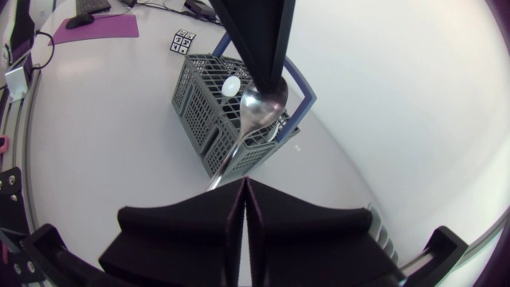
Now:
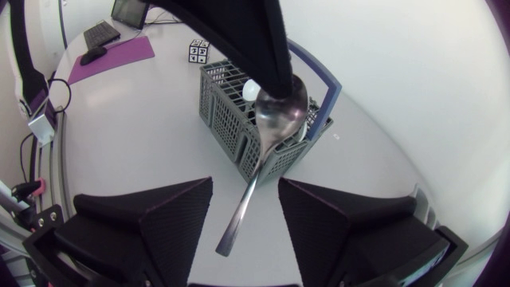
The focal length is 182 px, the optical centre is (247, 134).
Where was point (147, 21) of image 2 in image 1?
[139, 1]
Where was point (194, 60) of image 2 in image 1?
[175, 50]
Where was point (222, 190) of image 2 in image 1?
[185, 180]
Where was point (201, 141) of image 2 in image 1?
[169, 128]
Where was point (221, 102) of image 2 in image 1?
[198, 92]
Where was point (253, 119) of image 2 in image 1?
[228, 112]
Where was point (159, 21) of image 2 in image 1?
[150, 4]
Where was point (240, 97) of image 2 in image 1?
[218, 91]
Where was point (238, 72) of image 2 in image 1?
[220, 68]
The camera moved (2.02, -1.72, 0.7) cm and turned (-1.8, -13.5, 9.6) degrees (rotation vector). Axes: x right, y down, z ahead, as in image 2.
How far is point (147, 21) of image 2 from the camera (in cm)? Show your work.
In image 1: (139, 1)
Lens distortion: too large to triangulate
Depth by eye ≈ 78.8 cm
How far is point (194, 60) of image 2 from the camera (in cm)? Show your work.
In image 1: (175, 50)
Lens distortion: too large to triangulate
Depth by eye ≈ 53.3 cm
